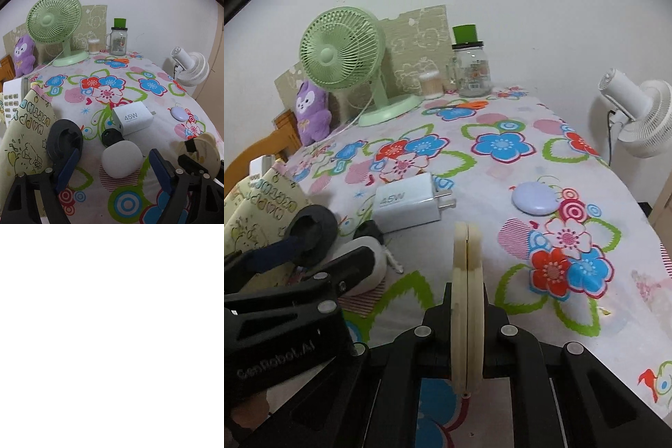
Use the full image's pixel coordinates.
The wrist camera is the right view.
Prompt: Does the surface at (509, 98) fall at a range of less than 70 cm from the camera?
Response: Yes

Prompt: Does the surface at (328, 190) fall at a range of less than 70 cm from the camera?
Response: Yes

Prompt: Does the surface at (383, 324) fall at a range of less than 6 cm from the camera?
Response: No

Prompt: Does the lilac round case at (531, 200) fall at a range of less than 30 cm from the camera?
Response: Yes

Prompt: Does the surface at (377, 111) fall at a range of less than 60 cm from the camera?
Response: Yes

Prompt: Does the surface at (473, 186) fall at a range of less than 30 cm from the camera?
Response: Yes

